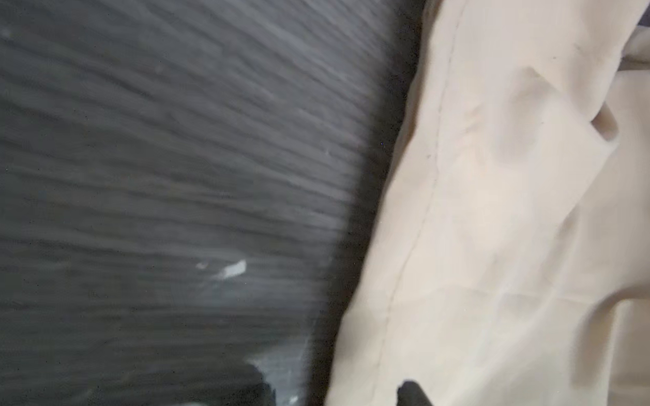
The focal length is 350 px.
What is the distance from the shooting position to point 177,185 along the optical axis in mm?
73

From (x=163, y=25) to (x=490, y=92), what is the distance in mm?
101

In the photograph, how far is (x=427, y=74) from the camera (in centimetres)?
10.2

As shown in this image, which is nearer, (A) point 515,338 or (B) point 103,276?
(B) point 103,276

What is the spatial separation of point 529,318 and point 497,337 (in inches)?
1.58

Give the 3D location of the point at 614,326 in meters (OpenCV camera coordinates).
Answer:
(0.195, 0.078, 0.231)

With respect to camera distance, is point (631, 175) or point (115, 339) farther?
point (631, 175)

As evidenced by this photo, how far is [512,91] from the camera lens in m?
0.125

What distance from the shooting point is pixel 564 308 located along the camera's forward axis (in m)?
0.220

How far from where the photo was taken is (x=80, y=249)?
64 mm

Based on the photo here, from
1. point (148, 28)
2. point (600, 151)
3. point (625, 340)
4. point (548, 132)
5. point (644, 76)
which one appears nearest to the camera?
point (148, 28)

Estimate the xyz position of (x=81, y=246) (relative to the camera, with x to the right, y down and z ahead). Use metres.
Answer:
(-0.045, 0.008, 0.065)

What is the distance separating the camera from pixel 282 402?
104 mm

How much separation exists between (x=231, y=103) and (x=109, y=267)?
0.131 feet

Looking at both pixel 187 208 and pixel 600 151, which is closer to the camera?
pixel 187 208

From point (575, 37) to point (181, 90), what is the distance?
0.530 ft

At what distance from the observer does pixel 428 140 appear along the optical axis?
0.348 ft

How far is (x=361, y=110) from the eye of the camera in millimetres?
101

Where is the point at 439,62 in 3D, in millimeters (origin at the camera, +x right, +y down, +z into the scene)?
(34, -39, 102)

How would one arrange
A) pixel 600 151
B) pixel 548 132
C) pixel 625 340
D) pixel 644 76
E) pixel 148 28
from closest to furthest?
1. pixel 148 28
2. pixel 548 132
3. pixel 600 151
4. pixel 644 76
5. pixel 625 340

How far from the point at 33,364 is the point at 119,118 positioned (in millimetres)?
44

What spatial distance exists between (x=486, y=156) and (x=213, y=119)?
9.5 centimetres

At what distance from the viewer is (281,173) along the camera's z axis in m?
0.089
